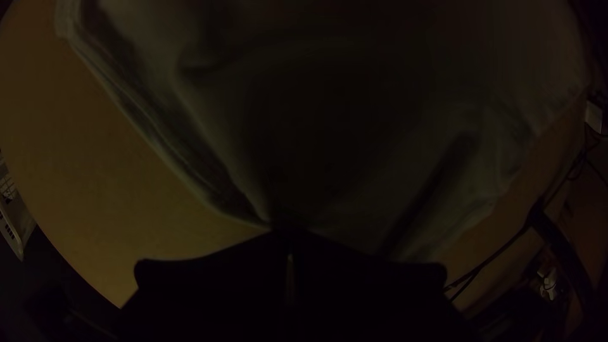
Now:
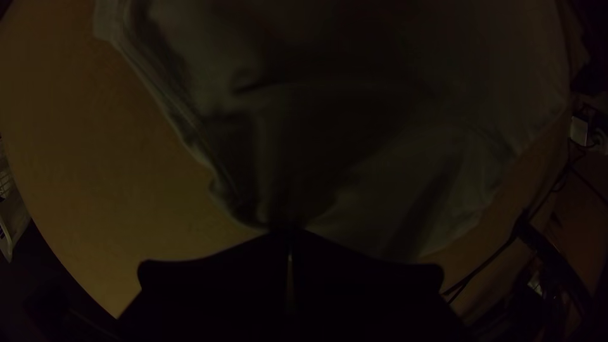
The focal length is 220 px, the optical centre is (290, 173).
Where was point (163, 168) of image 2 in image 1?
[129, 159]
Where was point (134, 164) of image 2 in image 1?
[104, 158]
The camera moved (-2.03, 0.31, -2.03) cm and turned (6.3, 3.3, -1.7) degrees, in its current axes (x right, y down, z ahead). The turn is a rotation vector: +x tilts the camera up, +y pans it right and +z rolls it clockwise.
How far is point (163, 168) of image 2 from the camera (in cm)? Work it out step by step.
Match in image 1: (129, 159)
Lens distortion: too large to triangulate
Depth by eye ≈ 11.2 cm
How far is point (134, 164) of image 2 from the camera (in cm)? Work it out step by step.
Match in image 1: (104, 158)
Lens distortion: too large to triangulate
Depth by eye ≈ 11.0 cm
